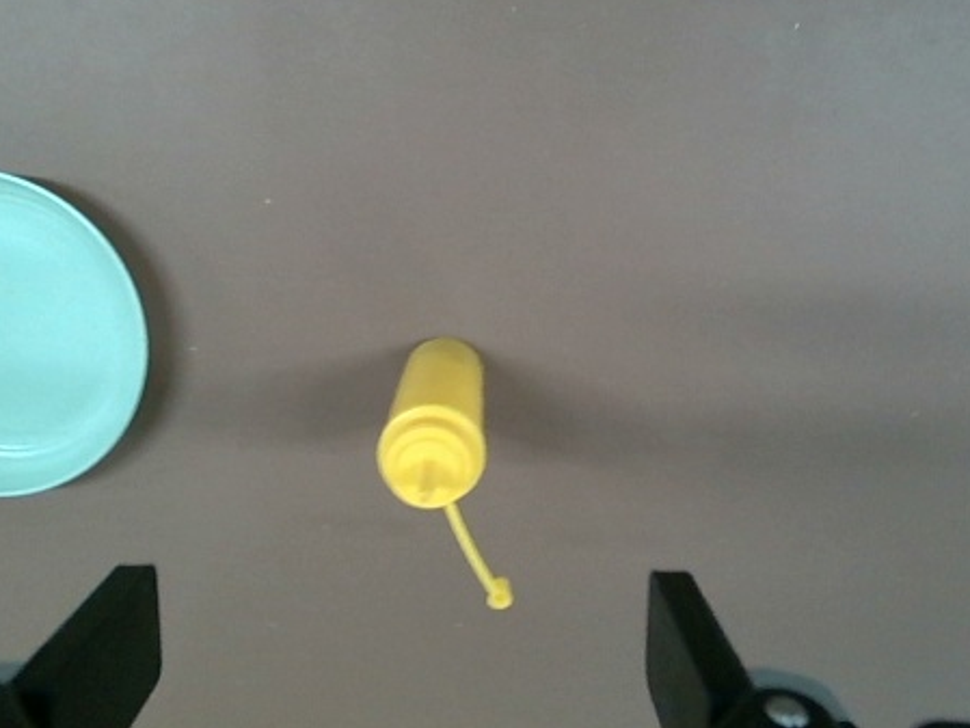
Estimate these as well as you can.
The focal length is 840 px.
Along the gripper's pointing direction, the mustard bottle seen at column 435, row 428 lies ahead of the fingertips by 0.199 m.
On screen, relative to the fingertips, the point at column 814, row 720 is lower.
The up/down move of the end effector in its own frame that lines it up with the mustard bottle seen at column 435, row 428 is 0.026 m down.
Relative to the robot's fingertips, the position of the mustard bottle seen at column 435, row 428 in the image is higher.
